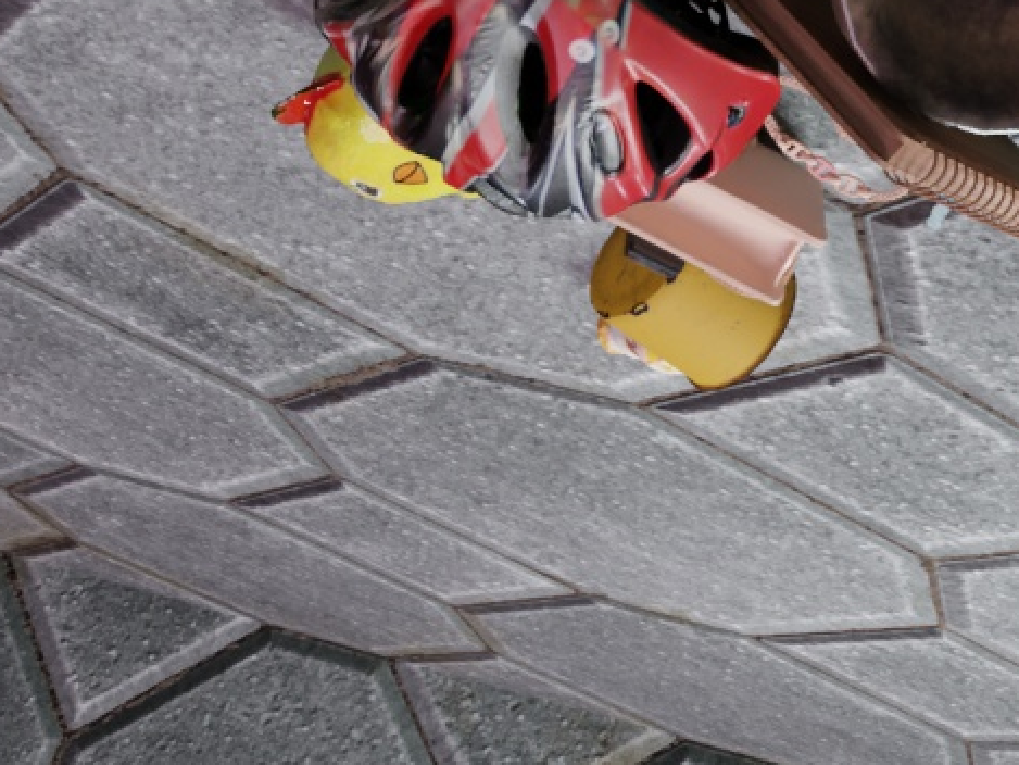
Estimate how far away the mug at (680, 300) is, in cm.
127.9
